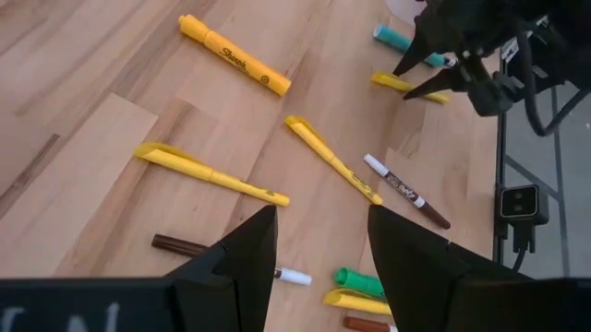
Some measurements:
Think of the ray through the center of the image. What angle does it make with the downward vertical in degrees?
approx. 30°
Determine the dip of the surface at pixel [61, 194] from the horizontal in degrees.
approx. 0°
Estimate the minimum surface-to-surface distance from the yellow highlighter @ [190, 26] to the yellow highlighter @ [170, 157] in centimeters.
approx. 10 centimeters
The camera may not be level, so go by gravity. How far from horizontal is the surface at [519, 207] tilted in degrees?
approx. 85°
